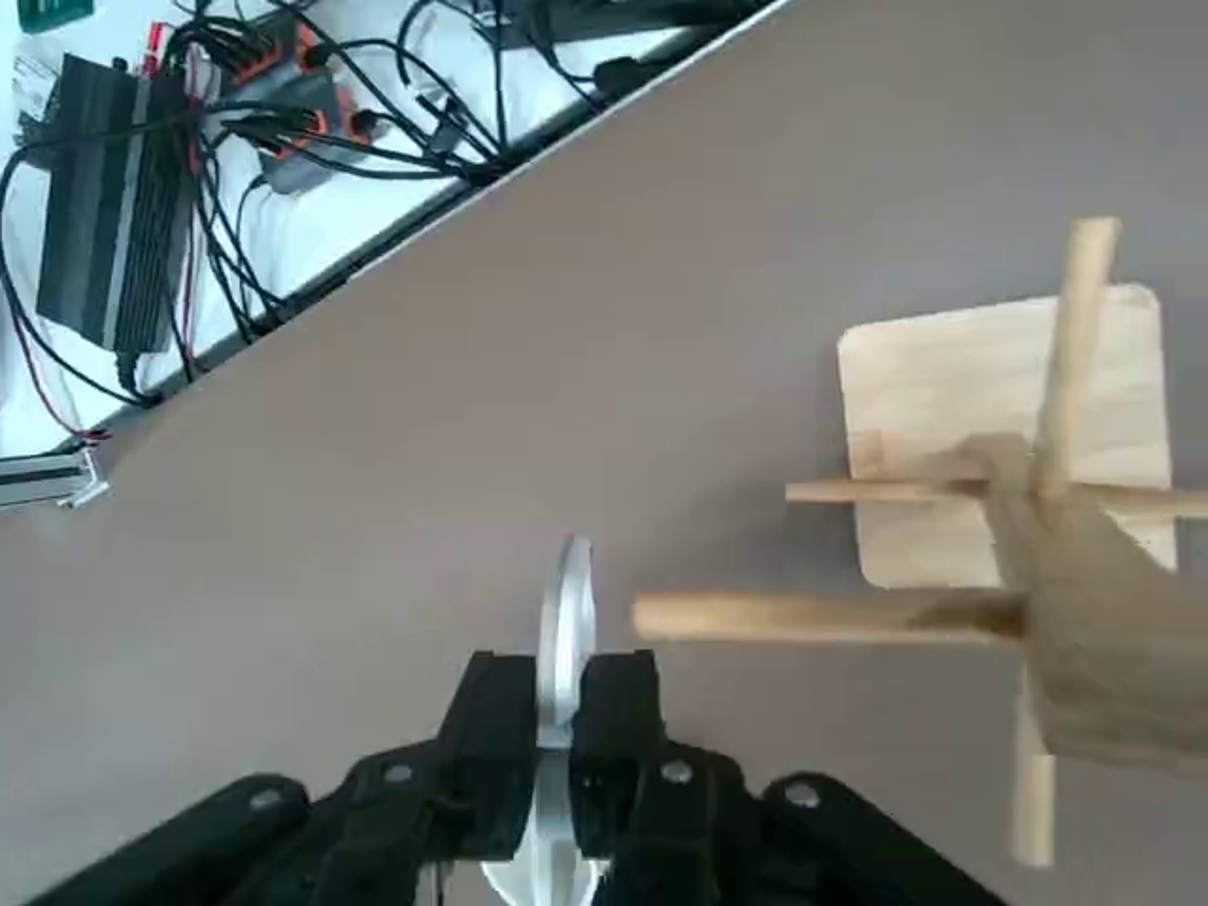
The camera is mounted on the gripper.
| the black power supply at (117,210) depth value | 649 millimetres |
